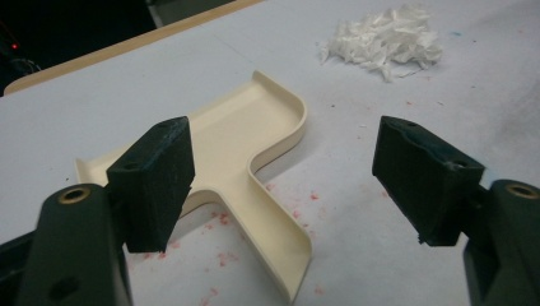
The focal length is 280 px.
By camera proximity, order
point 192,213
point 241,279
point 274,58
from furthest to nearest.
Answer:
point 274,58, point 192,213, point 241,279

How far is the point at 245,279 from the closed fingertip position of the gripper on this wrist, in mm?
89

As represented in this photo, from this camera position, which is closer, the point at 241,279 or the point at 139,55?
the point at 241,279

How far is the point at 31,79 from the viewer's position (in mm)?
396

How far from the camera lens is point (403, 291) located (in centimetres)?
13.9

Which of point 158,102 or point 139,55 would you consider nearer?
point 158,102

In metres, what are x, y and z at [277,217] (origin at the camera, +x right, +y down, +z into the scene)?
(0.004, 0.041, 0.176)

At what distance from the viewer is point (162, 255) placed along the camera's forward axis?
0.17 metres

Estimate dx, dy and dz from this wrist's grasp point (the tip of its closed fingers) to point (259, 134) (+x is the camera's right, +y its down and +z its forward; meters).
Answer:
(-0.014, -0.011, 0.123)

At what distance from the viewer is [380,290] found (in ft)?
0.46

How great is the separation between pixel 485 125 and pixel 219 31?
0.33 meters

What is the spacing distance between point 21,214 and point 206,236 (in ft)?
0.49

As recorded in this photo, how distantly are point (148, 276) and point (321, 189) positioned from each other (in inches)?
4.68

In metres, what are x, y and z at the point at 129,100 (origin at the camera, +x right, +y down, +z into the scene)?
(-0.150, -0.056, 0.292)

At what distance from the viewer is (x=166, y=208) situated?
3.24 inches

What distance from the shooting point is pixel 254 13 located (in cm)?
41.0

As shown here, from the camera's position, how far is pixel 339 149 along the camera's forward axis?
0.686ft

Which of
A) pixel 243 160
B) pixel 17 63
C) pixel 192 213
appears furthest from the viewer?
pixel 17 63

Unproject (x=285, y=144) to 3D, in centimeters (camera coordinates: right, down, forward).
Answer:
(1.2, -0.6, 20.9)

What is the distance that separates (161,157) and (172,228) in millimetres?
23

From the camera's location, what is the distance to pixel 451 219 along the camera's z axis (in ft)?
0.25

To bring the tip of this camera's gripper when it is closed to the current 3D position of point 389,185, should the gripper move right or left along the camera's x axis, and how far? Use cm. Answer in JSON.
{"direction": "right", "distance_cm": 3.9}

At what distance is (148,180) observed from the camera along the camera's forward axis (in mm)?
72

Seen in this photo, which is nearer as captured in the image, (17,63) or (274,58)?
(274,58)

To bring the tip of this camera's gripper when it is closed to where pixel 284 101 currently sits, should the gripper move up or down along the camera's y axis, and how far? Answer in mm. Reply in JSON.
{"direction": "up", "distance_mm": 41}

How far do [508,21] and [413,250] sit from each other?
1.033 ft

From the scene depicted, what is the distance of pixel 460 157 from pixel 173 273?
15.3 cm
